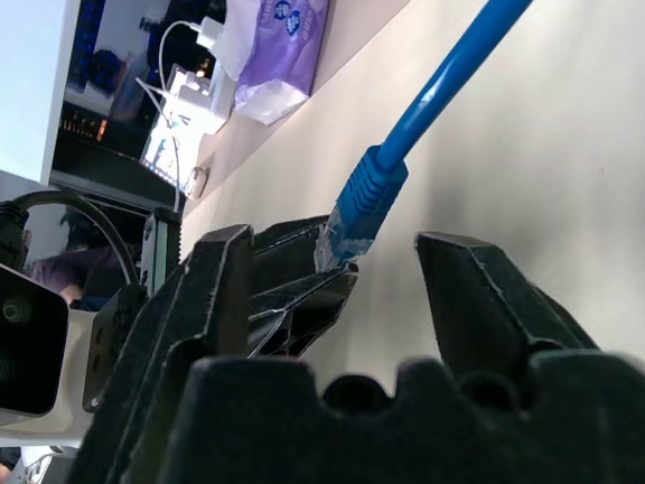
spatial distance the surface at <510, 110> to the surface at <296, 37> (centimetres)	22.8
the surface at <323, 26> depth estimate (centimetres)	37.9
the surface at <323, 26> ↔ the surface at <77, 380> distance (centimetres)	33.8
camera depth of the surface at <510, 110> (centimetres)	19.4
the surface at <468, 280> distance from lens (centimetres)	8.2
the surface at <296, 37> distance to camera (centimetres)	36.2
3D dist the surface at <19, 270> to the surface at <468, 280> (centimetres)	15.1
